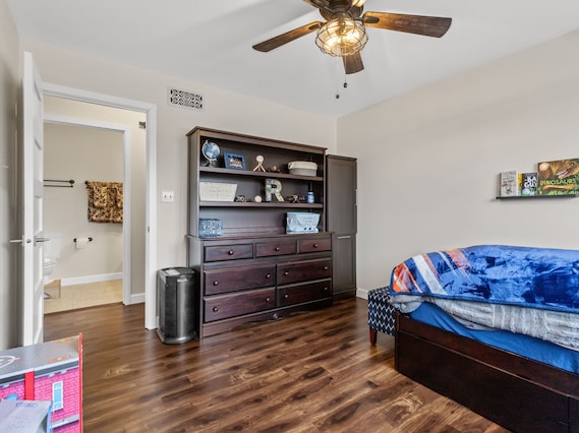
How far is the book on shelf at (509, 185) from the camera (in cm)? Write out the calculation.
Endpoints: (508, 171), (508, 197)
Real size ~ 23.3 cm
Size in the image = 197 - 171 = 26 px
Focal length ~ 290 px
Depth = focal length * real size / size in the image = 290 * 23.3 / 26 = 259.9 cm
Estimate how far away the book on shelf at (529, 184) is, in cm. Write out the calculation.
Endpoints: (527, 172), (527, 196)
Real size ~ 20.4 cm
Size in the image = 196 - 172 = 24 px
Depth = focal length * real size / size in the image = 290 * 20.4 / 24 = 246.5 cm
